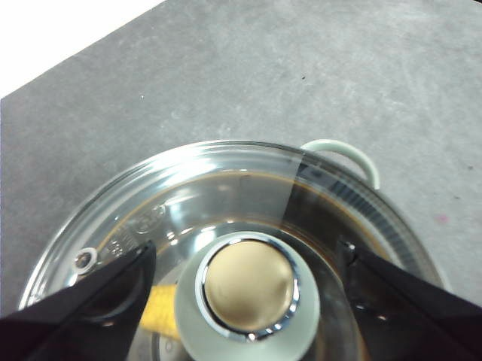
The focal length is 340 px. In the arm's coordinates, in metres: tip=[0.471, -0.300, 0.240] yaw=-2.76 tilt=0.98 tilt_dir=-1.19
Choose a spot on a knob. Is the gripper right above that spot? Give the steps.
Knob: at (248, 281)
Going straight down, the gripper lands at: (246, 271)
Gap right in the image ≈ 0.002 m
Gap up in the image ≈ -0.004 m
Image right, in the arm's axes = (cos(yaw), sin(yaw)) = (cos(-2.76), sin(-2.76)) = (-0.928, -0.372)
Image up, in the arm's axes = (-sin(yaw), cos(yaw)) = (0.372, -0.928)
Move = gap right × image right + gap up × image up = 0.002 × (-0.928, -0.372) + (-0.004) × (0.372, -0.928) = (-0.003, 0.003) m
Target = tip + move = (0.471, -0.300) + (-0.003, 0.003) = (0.468, -0.297) m
Distance to move = √((-0.003)² + 0.003²) = 0.004 m
Lined up (within 0.02 m)? 0.004 < 0.02, so yes
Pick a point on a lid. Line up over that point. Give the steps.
Lid: at (226, 181)
Going straight down, the gripper lands at: (246, 271)
Gap right in the image ≈ -0.015 m
Gap up in the image ≈ 0.097 m
Image right, in the arm's axes = (cos(yaw), sin(yaw)) = (cos(-2.76), sin(-2.76)) = (-0.928, -0.372)
Image up, in the arm's axes = (-sin(yaw), cos(yaw)) = (0.372, -0.928)
Move = gap right × image right + gap up × image up = -0.015 × (-0.928, -0.372) + 0.097 × (0.372, -0.928) = (0.050, -0.084) m
Target = tip + move = (0.471, -0.300) + (0.050, -0.084) = (0.521, -0.384) m
Distance to move = √(0.050² + (-0.084)²) = 0.098 m
Lined up already (within 0.02 m)? 0.098 ≥ 0.02, so no
